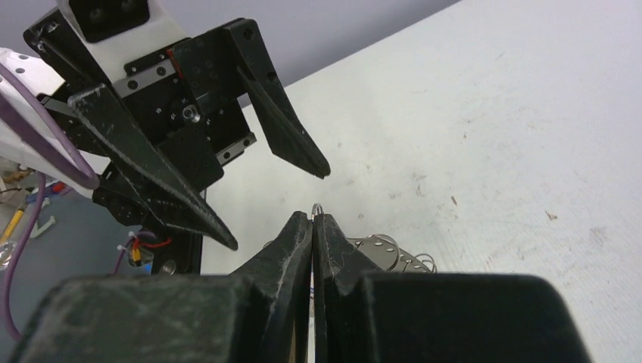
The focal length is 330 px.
**How far back from the lens is the spot at (122, 113)? Tell me briefly.**
The depth is 19.0 centimetres.

**how far between the spot at (414, 43) and the spot at (413, 157)
Tell me briefly.**
It comes to 26.9 centimetres.

**Find the distance between the spot at (147, 262) and the camera. Tell me briefly.**
It's about 51.4 centimetres away.

**For this image, determine the depth of the spot at (413, 157). Tell me briefly.**
Estimated at 43.1 centimetres.

**From where the camera is, is the spot at (627, 211) the more distant one compared to the spot at (414, 43)?**
No

**Estimate how far from the lens the spot at (606, 27) is. Tell me briefly.**
43.3 centimetres or so.

**what depth is the spot at (59, 324) at
Tell me briefly.**
Maybe 3.1 centimetres.

**How far is the spot at (606, 27) away from the spot at (627, 211)? Tell me briefly.**
Roughly 28.8 centimetres.

